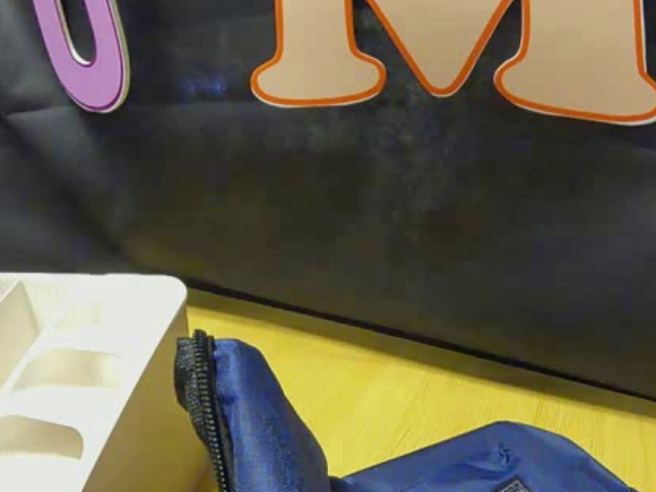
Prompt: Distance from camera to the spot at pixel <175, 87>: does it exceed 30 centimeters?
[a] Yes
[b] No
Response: [a] Yes

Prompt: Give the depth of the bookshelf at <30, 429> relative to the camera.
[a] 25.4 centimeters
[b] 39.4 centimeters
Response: [a] 25.4 centimeters

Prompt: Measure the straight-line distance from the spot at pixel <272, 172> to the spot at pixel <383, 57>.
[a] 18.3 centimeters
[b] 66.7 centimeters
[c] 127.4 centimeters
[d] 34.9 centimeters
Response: [a] 18.3 centimeters

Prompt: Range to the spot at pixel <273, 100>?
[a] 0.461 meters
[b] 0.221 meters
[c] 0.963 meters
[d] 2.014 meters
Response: [a] 0.461 meters

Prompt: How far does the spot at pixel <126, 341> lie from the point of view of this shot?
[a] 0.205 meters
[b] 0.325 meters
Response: [b] 0.325 meters

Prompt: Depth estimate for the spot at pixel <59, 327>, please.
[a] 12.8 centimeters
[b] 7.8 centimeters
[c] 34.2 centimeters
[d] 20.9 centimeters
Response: [c] 34.2 centimeters

